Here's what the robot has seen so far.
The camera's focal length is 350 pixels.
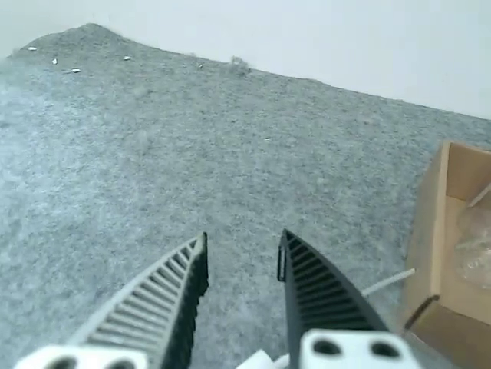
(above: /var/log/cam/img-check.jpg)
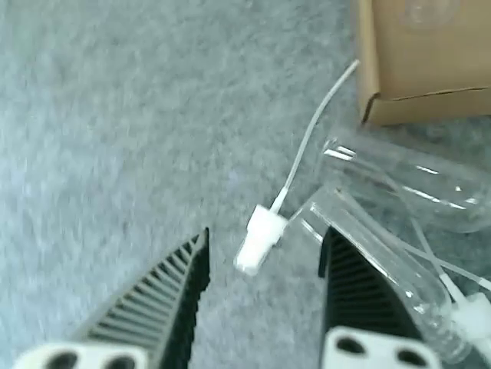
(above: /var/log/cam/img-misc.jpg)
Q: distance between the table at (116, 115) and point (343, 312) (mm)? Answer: 232 millimetres
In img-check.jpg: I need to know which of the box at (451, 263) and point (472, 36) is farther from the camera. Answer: point (472, 36)
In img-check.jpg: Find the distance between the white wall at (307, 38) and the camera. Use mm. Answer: 399 millimetres
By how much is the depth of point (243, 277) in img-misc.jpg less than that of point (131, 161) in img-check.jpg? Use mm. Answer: 48 millimetres
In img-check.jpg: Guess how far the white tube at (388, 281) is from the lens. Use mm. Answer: 216 millimetres
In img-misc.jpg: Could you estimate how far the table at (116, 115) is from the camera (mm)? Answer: 264 millimetres
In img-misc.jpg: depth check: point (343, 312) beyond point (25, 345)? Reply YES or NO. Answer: NO
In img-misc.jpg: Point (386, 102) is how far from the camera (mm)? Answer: 180 millimetres
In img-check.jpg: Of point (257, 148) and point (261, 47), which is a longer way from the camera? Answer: point (261, 47)
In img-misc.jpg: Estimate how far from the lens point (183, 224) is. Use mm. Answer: 247 millimetres
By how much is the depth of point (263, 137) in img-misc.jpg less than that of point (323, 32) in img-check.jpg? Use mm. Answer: 163 millimetres
